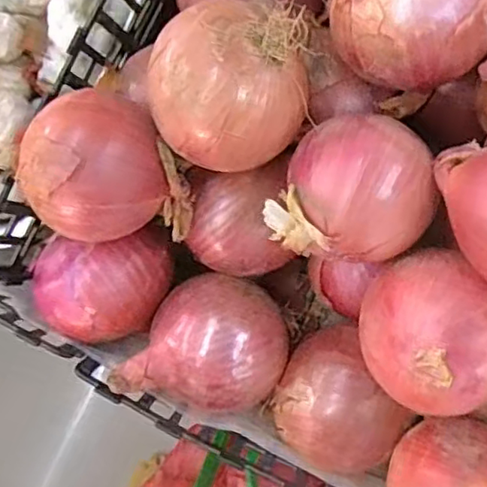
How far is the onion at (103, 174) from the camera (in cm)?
35.4
